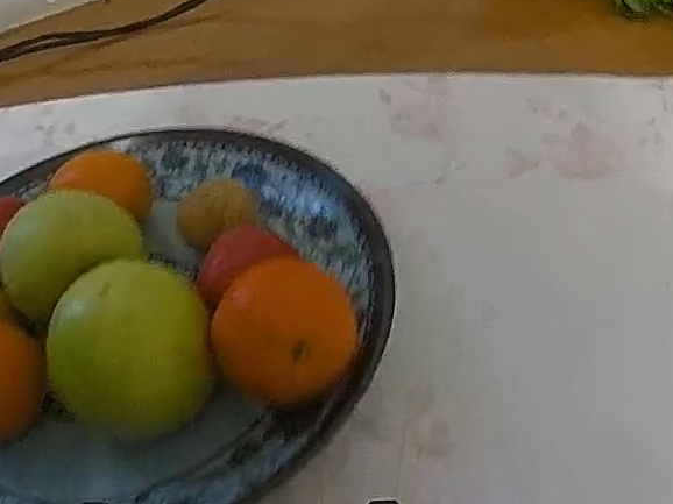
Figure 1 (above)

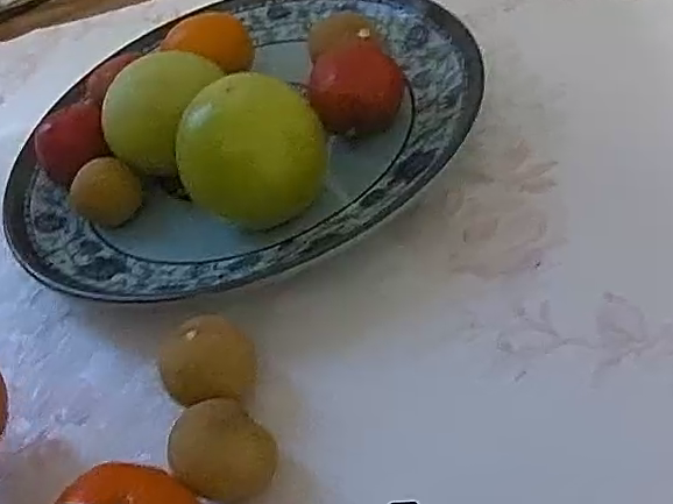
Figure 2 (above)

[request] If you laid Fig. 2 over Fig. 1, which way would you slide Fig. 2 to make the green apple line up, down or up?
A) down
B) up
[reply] A
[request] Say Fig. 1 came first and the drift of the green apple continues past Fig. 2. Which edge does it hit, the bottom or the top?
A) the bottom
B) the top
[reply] B
